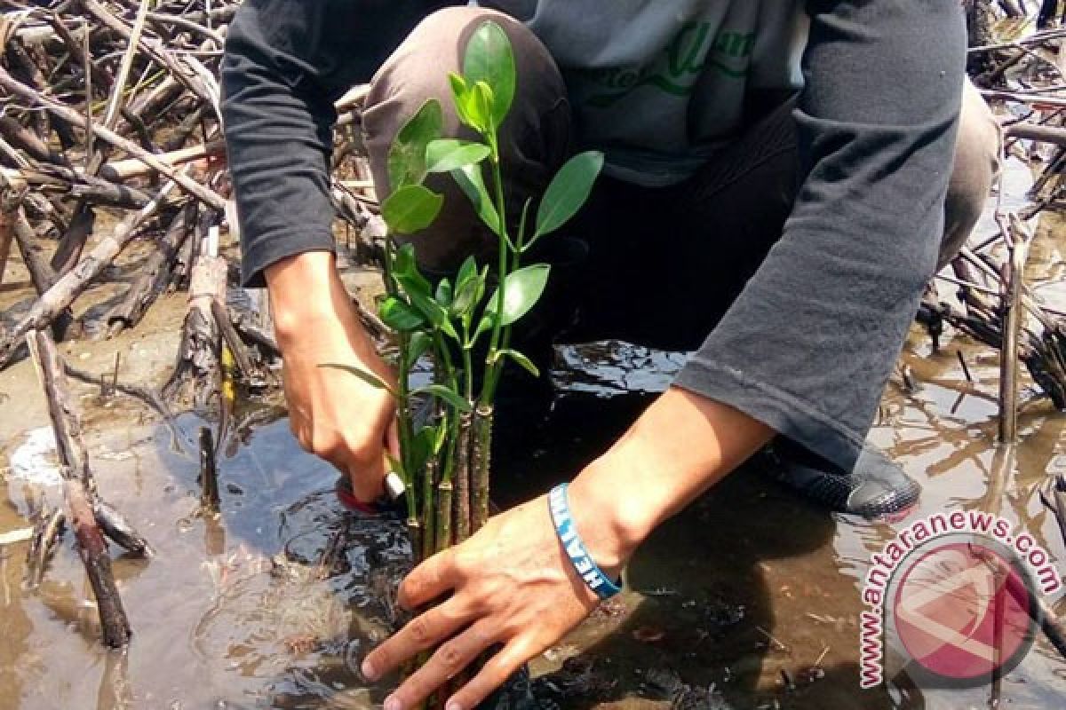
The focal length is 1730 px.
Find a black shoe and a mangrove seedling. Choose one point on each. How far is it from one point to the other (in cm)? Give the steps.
Black shoe: pixel (843, 485), depth ≈ 142.9 cm
Mangrove seedling: pixel (462, 298), depth ≈ 109.9 cm
Gap in the image plane ≈ 33.5 cm
Depth gap = 142.9 - 109.9 = 33.0 cm
Total distance = √(gap in the image plane² + depth gap²) = √(33.5² + 33.0²) = 47.0 cm
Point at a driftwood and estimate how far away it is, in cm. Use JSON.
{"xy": [80, 490], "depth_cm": 124.4}
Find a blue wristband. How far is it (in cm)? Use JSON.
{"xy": [577, 546], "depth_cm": 104.4}
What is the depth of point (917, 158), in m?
1.087
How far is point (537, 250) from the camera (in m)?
1.389
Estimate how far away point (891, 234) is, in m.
1.076
